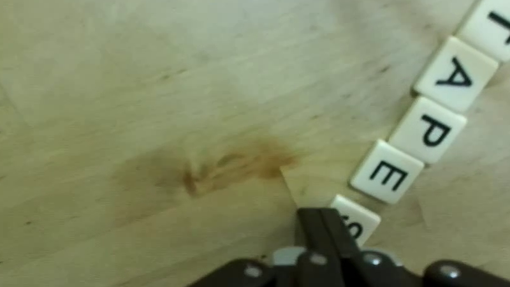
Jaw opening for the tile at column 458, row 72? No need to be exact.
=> 20 mm
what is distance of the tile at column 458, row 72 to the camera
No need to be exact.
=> 147 mm
